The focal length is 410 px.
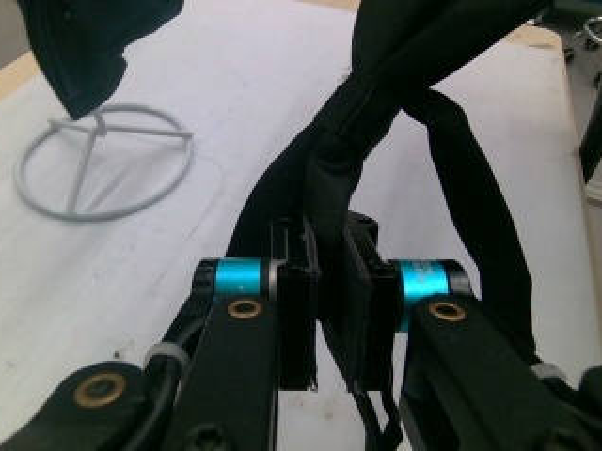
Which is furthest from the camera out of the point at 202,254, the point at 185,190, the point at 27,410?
the point at 185,190

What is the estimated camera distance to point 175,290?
0.827ft

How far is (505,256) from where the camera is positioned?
94 millimetres

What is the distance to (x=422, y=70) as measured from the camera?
0.088 m

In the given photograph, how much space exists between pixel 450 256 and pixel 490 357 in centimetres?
23.5

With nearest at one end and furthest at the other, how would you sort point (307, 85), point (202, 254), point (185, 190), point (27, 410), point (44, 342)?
point (27, 410), point (44, 342), point (202, 254), point (185, 190), point (307, 85)

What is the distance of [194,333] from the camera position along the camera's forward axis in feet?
0.246

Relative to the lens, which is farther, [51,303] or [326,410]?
[51,303]

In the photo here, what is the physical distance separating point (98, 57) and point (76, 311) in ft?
0.492

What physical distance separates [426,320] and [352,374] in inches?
0.94

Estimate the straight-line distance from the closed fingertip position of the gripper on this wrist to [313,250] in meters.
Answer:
0.027

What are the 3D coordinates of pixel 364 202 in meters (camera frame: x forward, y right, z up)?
(0.311, 0.047, 0.018)

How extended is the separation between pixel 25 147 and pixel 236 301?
33.5 cm

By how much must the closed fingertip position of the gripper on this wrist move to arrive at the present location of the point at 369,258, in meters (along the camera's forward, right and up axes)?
(-0.028, 0.010, 0.001)

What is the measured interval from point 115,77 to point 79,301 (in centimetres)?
13.9

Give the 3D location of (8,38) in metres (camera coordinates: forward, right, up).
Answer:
(1.682, -1.259, 0.807)

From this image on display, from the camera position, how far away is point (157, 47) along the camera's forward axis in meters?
0.437

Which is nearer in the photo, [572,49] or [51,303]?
[51,303]

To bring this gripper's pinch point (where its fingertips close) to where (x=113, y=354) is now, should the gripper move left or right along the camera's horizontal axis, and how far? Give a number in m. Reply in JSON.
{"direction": "left", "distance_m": 0.109}

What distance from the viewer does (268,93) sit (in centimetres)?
39.5

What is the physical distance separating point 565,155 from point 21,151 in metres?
0.462

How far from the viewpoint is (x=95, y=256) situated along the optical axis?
0.866 ft

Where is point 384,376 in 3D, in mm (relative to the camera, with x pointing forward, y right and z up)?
(85, 17, -31)

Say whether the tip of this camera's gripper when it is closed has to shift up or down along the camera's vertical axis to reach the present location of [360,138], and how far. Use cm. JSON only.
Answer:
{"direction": "up", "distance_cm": 2.6}

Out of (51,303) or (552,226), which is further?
(552,226)

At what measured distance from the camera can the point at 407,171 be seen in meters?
0.336

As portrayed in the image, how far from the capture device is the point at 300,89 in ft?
1.322
